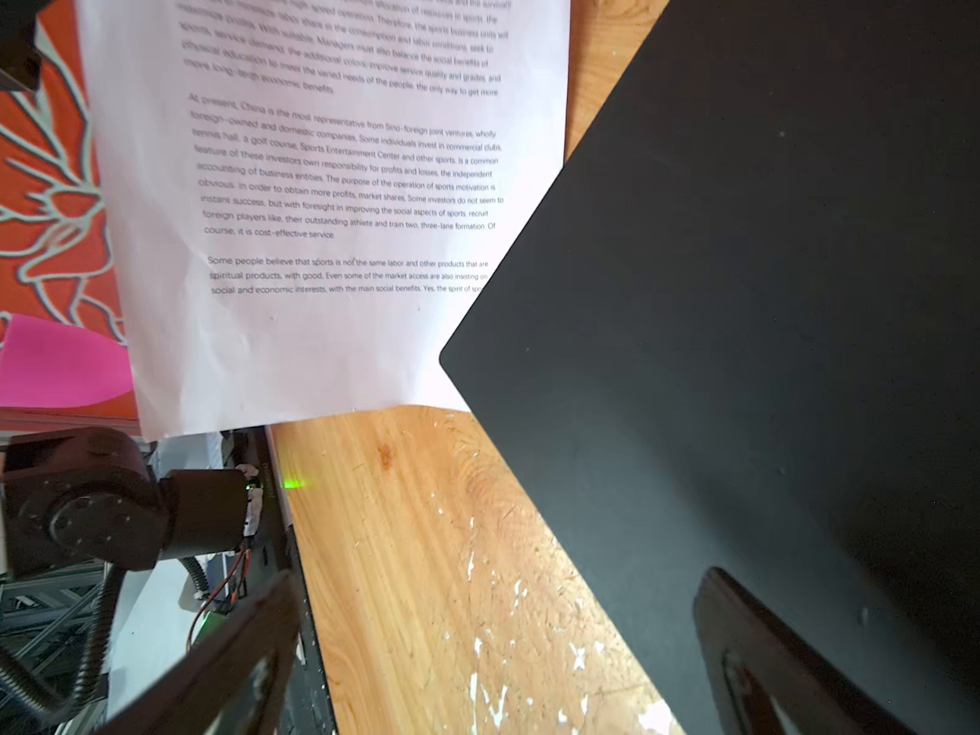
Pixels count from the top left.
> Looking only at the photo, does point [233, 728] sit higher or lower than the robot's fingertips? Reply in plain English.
In the photo, point [233, 728] appears lower than the robot's fingertips.
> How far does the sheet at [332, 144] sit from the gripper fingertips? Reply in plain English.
It's 19.4 centimeters.
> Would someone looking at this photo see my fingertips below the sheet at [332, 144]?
Yes.
